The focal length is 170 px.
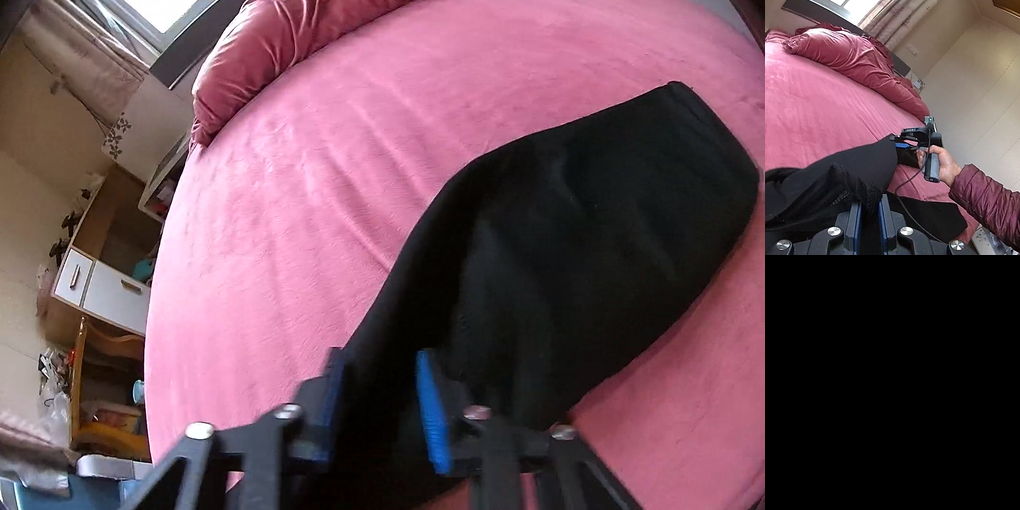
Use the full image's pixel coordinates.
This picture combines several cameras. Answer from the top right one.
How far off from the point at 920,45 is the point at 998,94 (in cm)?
133.6

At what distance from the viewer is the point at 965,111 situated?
7.389 feet

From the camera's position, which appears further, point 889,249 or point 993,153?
point 993,153

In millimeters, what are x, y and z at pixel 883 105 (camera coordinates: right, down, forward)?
(-61, -155, 1165)

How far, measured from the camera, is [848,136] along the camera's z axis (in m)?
0.519

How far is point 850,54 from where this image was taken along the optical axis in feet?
3.441

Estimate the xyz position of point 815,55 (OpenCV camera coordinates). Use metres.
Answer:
(-0.447, -0.463, 0.883)

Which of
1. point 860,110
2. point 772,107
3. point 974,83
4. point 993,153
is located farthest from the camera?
point 974,83

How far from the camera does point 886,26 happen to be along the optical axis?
1808 mm

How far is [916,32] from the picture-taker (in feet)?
6.973

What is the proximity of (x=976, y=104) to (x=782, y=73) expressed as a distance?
2.329m

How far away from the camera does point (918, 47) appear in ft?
7.559

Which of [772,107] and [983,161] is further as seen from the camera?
[983,161]

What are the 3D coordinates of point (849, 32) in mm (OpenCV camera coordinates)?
(-383, -971, 1439)

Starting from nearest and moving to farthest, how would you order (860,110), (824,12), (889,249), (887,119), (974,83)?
1. (889,249)
2. (860,110)
3. (887,119)
4. (824,12)
5. (974,83)

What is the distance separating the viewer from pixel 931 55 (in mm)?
2532

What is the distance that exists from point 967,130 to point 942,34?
62.84 inches

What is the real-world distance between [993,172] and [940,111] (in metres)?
1.164

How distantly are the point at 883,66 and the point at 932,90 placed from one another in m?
1.398

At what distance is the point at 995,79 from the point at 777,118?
2675 millimetres

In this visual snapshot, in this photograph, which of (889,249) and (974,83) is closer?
(889,249)

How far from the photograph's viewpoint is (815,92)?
60.5 cm

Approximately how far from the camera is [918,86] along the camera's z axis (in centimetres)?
254.5
